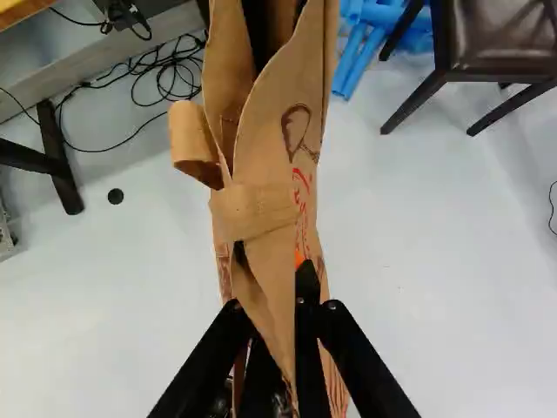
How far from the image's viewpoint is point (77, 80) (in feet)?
3.255

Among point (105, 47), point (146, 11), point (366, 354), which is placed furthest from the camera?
point (105, 47)

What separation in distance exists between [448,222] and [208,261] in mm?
1111

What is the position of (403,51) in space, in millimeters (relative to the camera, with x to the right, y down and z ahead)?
(581, -827, 1020)

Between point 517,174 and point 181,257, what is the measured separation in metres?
1.635

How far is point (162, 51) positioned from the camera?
102.1cm

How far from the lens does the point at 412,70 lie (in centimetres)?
101.4

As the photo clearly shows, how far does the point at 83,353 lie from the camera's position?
0.892 m

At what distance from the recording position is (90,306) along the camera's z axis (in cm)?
91.2

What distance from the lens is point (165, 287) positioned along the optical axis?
92.5 centimetres

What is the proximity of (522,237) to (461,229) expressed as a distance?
0.307 m

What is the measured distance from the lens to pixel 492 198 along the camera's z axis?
962 mm

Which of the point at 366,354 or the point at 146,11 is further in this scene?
the point at 146,11

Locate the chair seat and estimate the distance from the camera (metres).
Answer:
[505,39], 0.569 metres

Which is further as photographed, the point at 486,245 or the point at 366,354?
the point at 486,245

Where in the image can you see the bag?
(261, 157)

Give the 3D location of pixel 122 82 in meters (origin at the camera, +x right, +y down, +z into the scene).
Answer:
(-0.817, -0.673, 1.011)

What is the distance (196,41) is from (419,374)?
6.183 ft

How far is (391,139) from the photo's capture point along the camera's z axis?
983 millimetres
